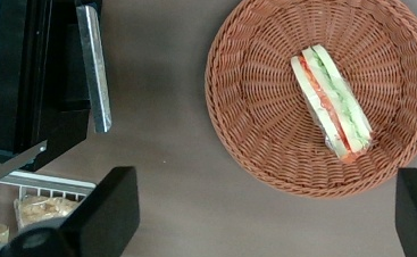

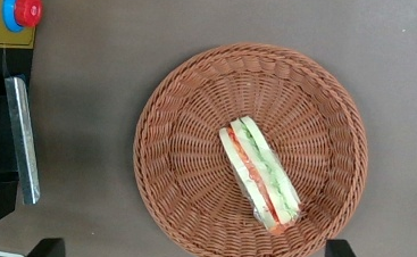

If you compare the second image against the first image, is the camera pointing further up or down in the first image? down
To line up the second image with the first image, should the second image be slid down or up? up
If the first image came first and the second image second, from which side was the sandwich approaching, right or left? right
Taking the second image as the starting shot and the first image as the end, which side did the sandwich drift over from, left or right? left
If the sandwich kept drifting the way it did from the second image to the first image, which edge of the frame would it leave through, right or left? right
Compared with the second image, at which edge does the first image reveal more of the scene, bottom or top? bottom
